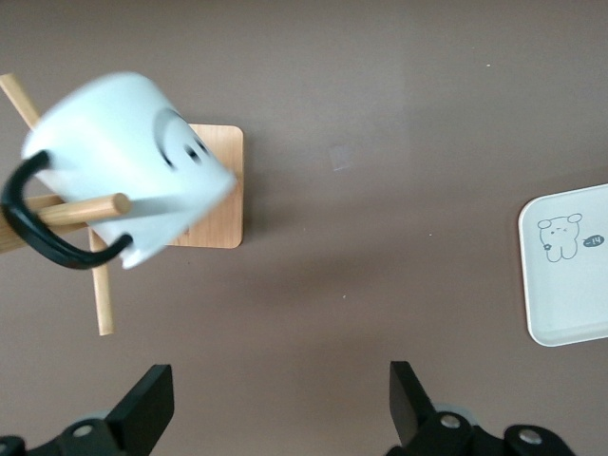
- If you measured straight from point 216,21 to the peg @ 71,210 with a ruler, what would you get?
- The peg @ 71,210 lies at a distance from point 216,21 of about 0.376 m.
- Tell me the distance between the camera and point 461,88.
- The z-distance from the camera to point 461,88 is 0.463 m.
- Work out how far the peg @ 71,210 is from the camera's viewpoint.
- Judging by eye, the peg @ 71,210 is 0.169 m from the camera.
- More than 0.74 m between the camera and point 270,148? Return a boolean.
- false
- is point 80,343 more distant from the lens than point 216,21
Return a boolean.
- true
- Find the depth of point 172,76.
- The distance between the lens and point 172,76 is 0.462 m.
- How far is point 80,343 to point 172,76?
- A string stretched from point 80,343 to point 172,76 would measure 0.401 m.
